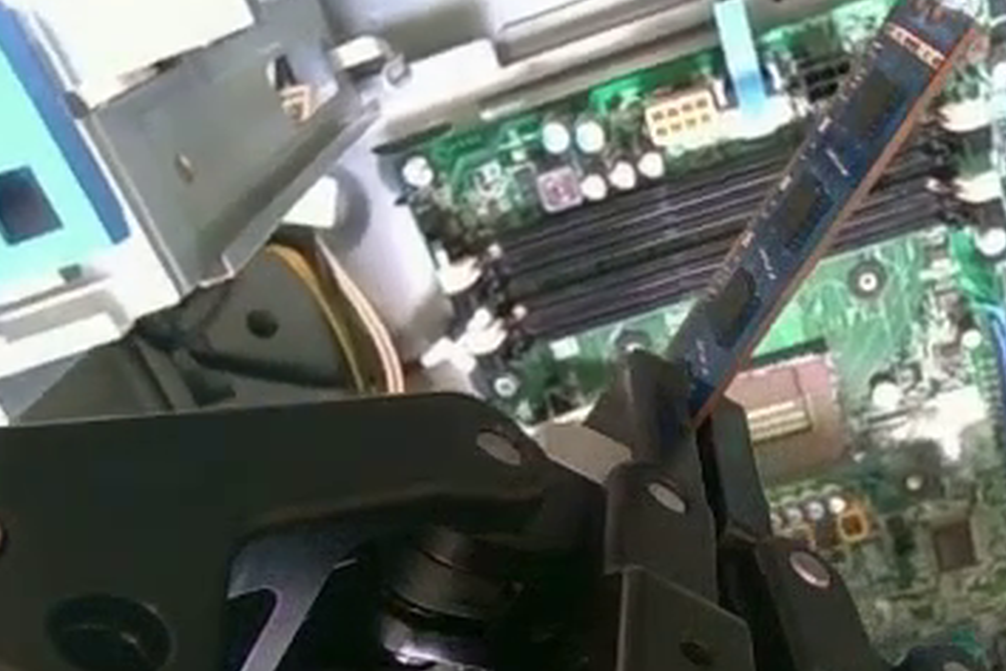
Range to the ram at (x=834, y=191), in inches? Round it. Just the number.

6

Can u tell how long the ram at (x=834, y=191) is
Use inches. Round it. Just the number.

2

